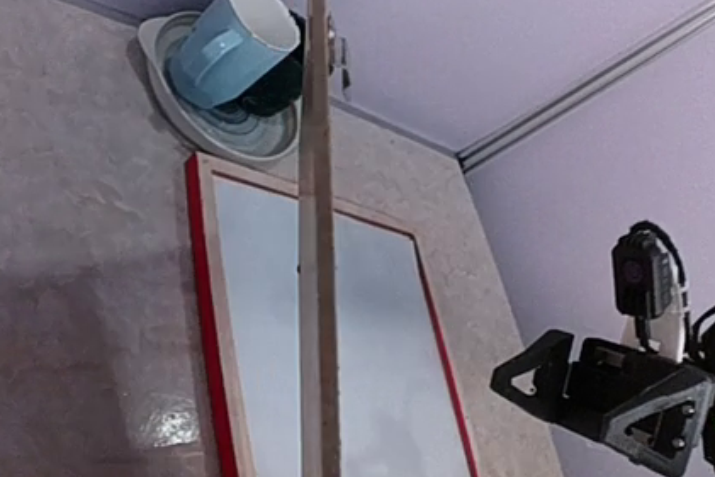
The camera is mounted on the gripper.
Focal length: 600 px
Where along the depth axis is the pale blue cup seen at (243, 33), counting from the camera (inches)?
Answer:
18.6 inches.
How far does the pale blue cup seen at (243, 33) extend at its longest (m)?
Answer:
I'd put the pale blue cup seen at (243, 33) at 0.125 metres.
